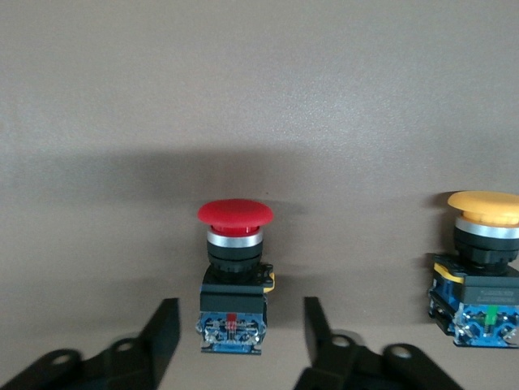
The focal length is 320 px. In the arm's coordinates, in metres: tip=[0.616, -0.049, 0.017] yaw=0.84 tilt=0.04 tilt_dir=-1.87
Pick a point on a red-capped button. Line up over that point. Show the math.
Red-capped button: pixel (236, 269)
Going straight down, the gripper lands at: (240, 310)
Offset right in the picture: about -0.001 m
Offset up in the picture: about 0.025 m
Picture right, in the arm's axes = (cos(yaw), sin(yaw)) = (cos(0.84), sin(0.84)) = (0.667, 0.745)
Picture up, in the arm's axes = (-sin(yaw), cos(yaw)) = (-0.745, 0.667)
Move = offset right * picture right + offset up * picture up = -0.001 * (0.667, 0.745) + 0.025 * (-0.745, 0.667) = (-0.019, 0.016) m
New position = tip + move = (0.616, -0.049) + (-0.019, 0.016) = (0.597, -0.033) m
Distance to move = sqrt((-0.019)^2 + 0.016^2) = 0.025 m
Lined up to begin with (within 0.02 m)? 0.025 >= 0.02, so no
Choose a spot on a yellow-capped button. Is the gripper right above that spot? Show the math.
Yellow-capped button: pixel (482, 269)
Going straight down, the gripper lands at: (240, 310)
Offset right in the picture: about 0.121 m
Offset up in the picture: about 0.024 m
Picture right, in the arm's axes = (cos(yaw), sin(yaw)) = (cos(0.84), sin(0.84)) = (0.667, 0.745)
Picture up, in the arm's axes = (-sin(yaw), cos(yaw)) = (-0.745, 0.667)
Move = offset right * picture right + offset up * picture up = 0.121 * (0.667, 0.745) + 0.024 * (-0.745, 0.667) = (0.063, 0.106) m
New position = tip + move = (0.616, -0.049) + (0.063, 0.106) = (0.679, 0.057) m
Distance to move = sqrt(0.063^2 + 0.106^2) = 0.123 m
Lined up (within 0.02 m)? 0.123 >= 0.02, so no
